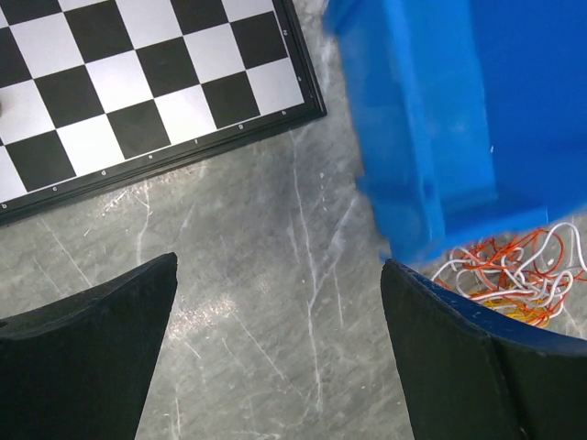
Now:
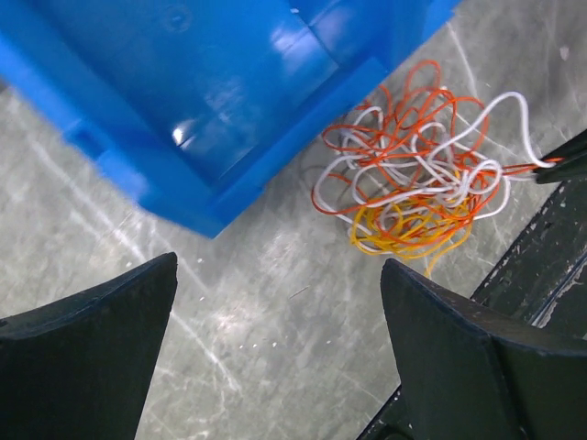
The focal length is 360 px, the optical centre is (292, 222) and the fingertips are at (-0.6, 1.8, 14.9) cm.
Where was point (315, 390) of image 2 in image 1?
[370, 436]
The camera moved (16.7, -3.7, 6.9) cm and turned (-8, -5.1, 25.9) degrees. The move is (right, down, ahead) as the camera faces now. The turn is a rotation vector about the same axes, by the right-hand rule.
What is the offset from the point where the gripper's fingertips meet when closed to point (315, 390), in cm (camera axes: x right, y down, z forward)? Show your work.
In image 1: (370, 436)
Lens distortion: small
Corrected for the turn = (370, 436) rotated by (8, 5.1, -25.9) degrees = (471, 321)
Disparity in x = 471 - 315 = 156 px
Pixels from centre = 471 - 292 = 179 px
Depth = (focal length * move right - pixels from centre * move ahead) / disparity = (360 * 16.7 - 179 * 6.9) / 156 = (6012 - 1235.1) / 156 = 4776.9 / 156 = 30.6 cm
Right of the camera = (x - centre x) * depth / focal length = (315 - 292) * 30.6 / 360 = 2.0 cm
Down from the camera = (y - centre y) * depth / focal length = (390 - 222) * 30.6 / 360 = 14.3 cm
Offset = (right, down, depth) - fingertips = (2.0, 14.3, 30.6) - (-0.6, 1.8, 14.9) = (2.6, 12.5, 15.7) cm
Between the fingers? no
